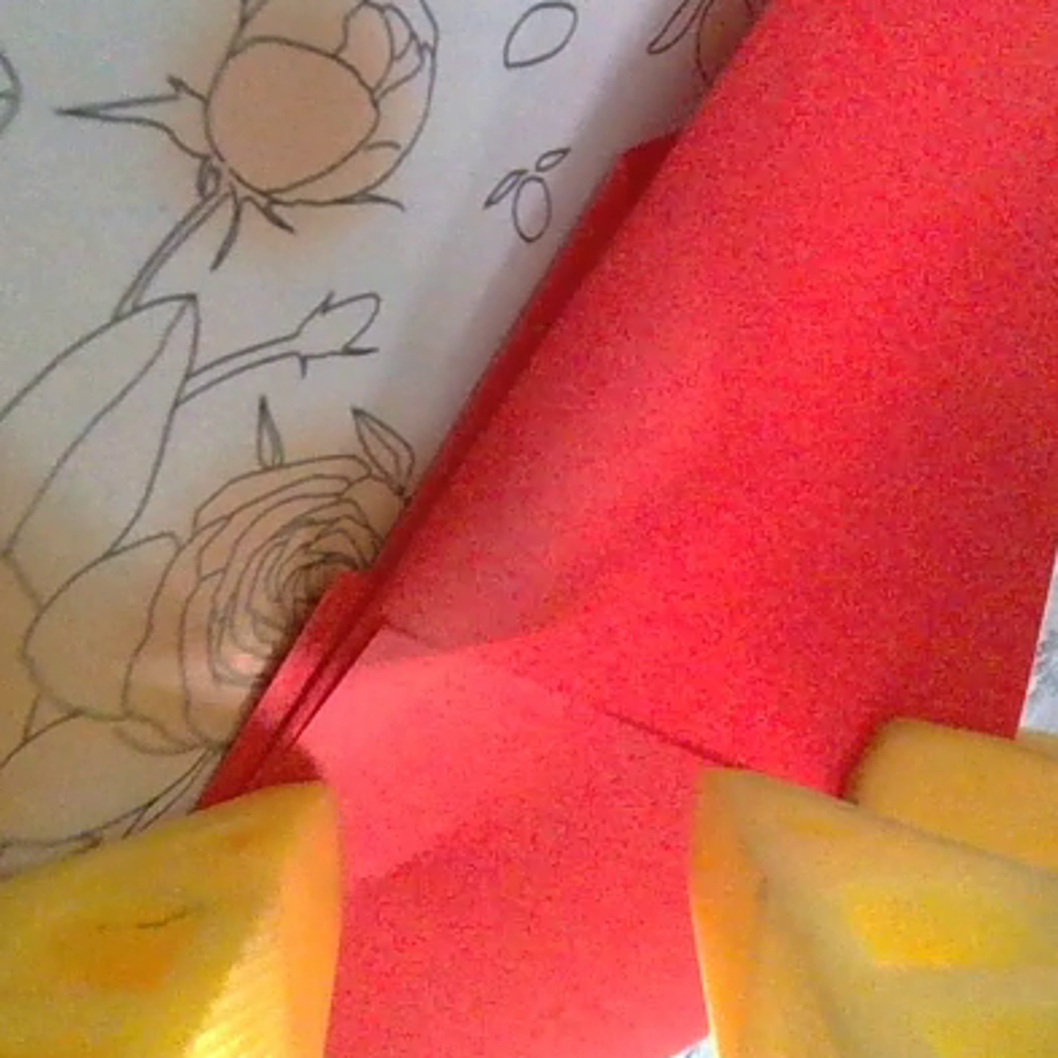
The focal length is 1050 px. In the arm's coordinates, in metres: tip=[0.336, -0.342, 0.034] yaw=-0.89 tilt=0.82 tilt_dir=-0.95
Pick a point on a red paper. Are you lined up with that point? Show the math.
Red paper: at (741, 515)
Spot straight below the gripper: (444, 775)
Error right in the picture: about 0.038 m
Error up in the picture: about 0.014 m
Picture right, in the arm's axes = (cos(yaw), sin(yaw)) = (cos(-0.89), sin(-0.89)) = (0.629, -0.777)
Picture up, in the arm's axes = (-sin(yaw), cos(yaw)) = (0.777, 0.629)
Move = error right * picture right + error up * picture up = 0.038 * (0.629, -0.777) + 0.014 * (0.777, 0.629) = (0.035, -0.021) m
New position = tip + move = (0.336, -0.342) + (0.035, -0.021) = (0.371, -0.363) m
Length of the move = sqrt(0.035^2 + (-0.021)^2) = 0.041 m
Lined up (within 0.02 m)? 0.041 >= 0.02, so no
